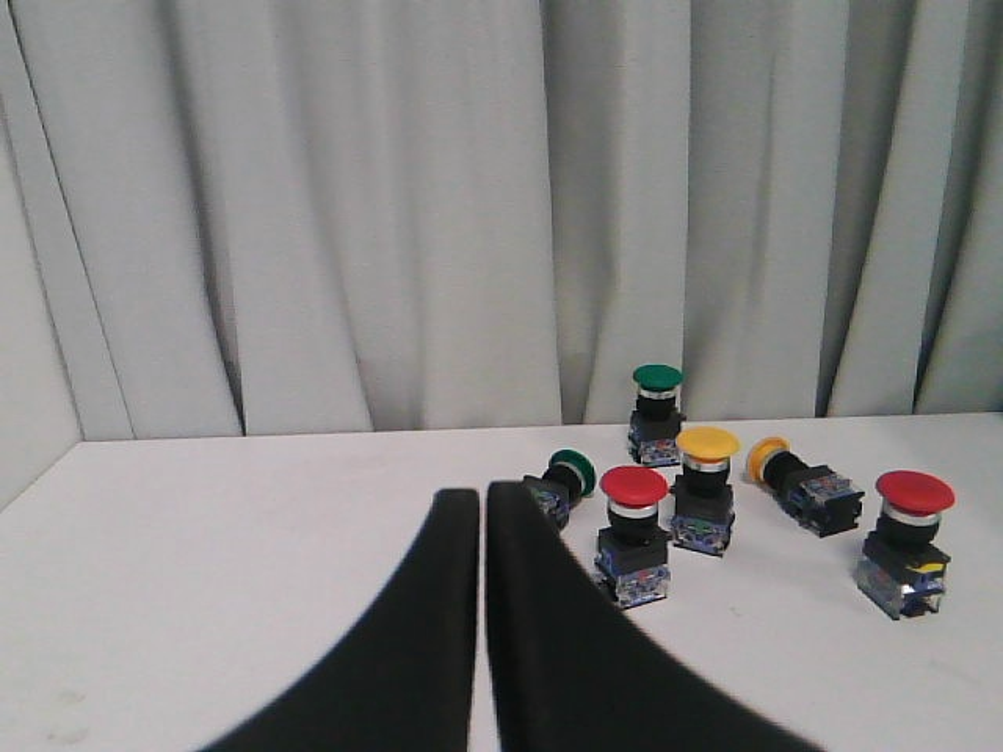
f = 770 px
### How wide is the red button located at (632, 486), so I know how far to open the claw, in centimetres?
Approx. 3.7 centimetres

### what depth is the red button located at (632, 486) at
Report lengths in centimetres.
Approx. 43.5 centimetres

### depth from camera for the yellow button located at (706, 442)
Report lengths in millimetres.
Approx. 478 millimetres

